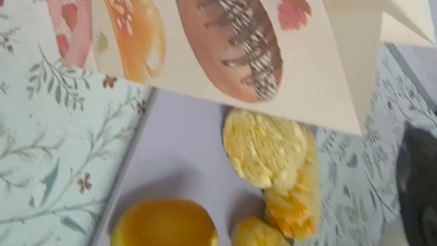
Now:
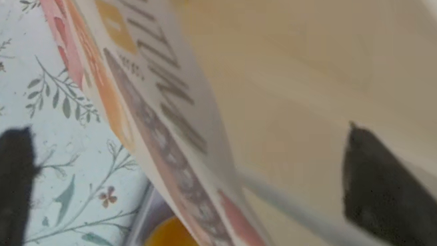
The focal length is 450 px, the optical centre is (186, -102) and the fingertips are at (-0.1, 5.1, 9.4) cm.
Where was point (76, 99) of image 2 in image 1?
[67, 87]
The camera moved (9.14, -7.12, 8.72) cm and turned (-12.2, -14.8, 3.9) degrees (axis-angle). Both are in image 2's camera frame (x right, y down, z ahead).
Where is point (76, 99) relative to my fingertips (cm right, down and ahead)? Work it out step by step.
Match in image 1: (67, 87)
Lens distortion: small
With the camera's turn undone = (67, 87) rotated by (12.2, 14.8, -3.9) degrees = (199, -19)
Disparity in x = 199 - 76 = 123 px
Pixels from centre = 199 - 186 = 13 px
Depth = (focal length * move right - pixels from centre * move ahead) / disparity = (450 * 9.14 - 13 * 8.72) / 123 = (4113 - 113.36) / 123 = 3999.64 / 123 = 32.5 cm
Right of the camera ≈ -7.9 cm
Down from the camera ≈ 13.6 cm
From the fingertips = (right, down, depth) - fingertips = (-7.9, 13.6, 32.5) - (-0.1, 5.1, 9.4) = (-7.8, 8.5, 23.1) cm
Between the fingers? no
